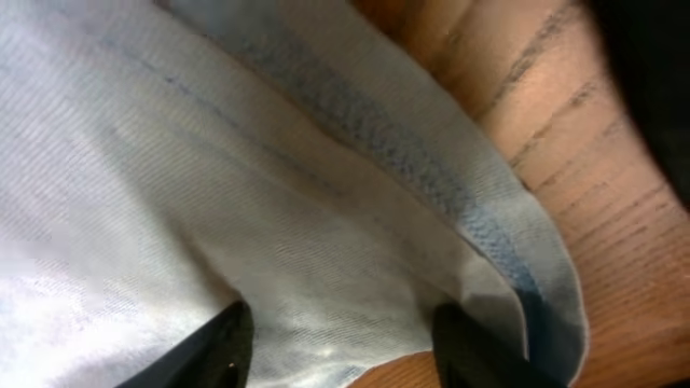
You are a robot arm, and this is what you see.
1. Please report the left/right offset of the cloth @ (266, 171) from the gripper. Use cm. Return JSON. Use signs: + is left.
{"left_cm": 1.4}
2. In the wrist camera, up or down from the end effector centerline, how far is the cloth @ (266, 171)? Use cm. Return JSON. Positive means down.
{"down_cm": -4.8}
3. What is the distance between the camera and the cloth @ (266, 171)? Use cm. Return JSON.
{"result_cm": 6.5}
